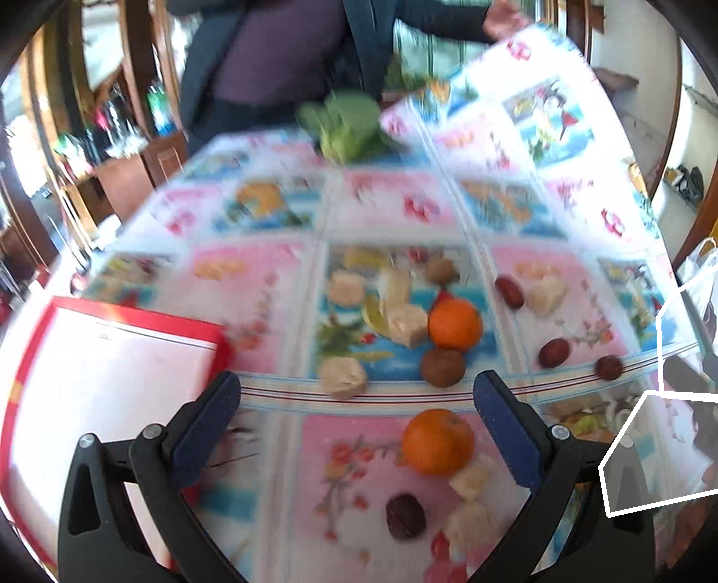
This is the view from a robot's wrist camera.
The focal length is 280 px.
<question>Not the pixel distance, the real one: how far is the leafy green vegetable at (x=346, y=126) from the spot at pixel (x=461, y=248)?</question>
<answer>23.0 cm</answer>
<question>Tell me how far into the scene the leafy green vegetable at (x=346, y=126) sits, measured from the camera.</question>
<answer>31.7 cm</answer>
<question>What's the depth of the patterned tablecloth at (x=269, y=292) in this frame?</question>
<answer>20.5 cm</answer>
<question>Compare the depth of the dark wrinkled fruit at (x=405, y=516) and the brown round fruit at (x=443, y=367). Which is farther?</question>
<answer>the brown round fruit</answer>
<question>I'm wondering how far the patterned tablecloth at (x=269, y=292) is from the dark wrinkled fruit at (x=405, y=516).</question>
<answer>17.5 cm</answer>
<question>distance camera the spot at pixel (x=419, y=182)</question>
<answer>31.3 cm</answer>
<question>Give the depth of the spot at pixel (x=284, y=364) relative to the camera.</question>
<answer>16.5 cm</answer>
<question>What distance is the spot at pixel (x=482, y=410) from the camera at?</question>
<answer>9.6 cm</answer>
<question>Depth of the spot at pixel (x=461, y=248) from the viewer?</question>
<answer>22.9 cm</answer>
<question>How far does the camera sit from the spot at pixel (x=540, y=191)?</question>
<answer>31.6 cm</answer>
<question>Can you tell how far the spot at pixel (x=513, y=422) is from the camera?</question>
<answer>7.0 cm</answer>
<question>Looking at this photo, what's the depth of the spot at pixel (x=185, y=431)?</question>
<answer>6.3 cm</answer>
